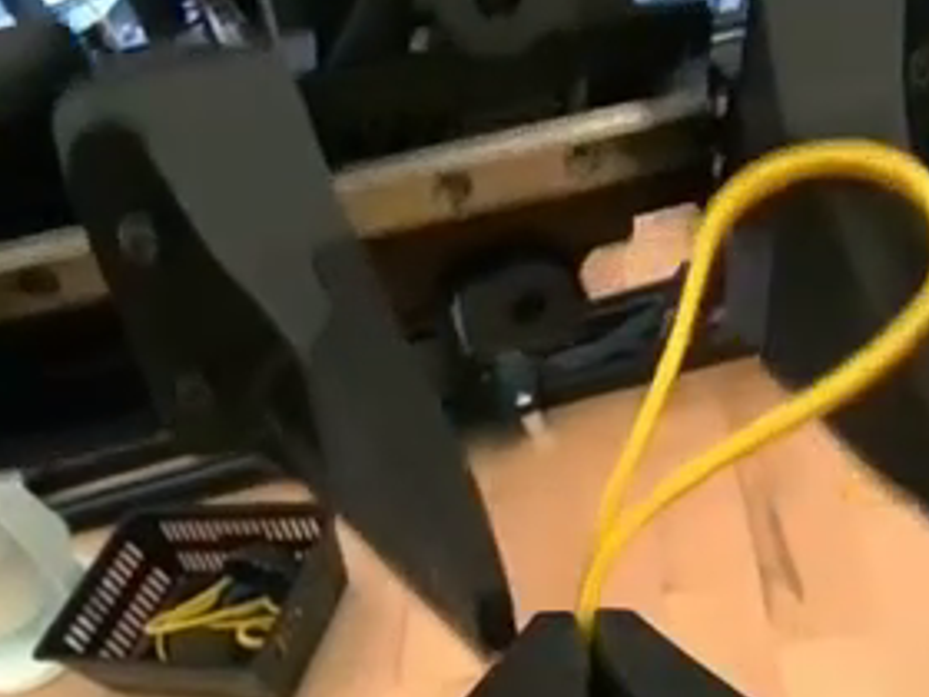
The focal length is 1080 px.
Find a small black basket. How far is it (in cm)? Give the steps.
Pixel: (170, 549)
Opposite edges: (64, 604), (336, 604)
Apparent span = 336 - 64 = 272 px
Physical span ≈ 16.0 cm
Depth = focal length * physical span / apparent span = 1080 * 16.0 / 272 = 63.5 cm
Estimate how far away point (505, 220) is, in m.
0.167
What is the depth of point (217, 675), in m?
0.545
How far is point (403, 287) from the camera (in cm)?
17.5
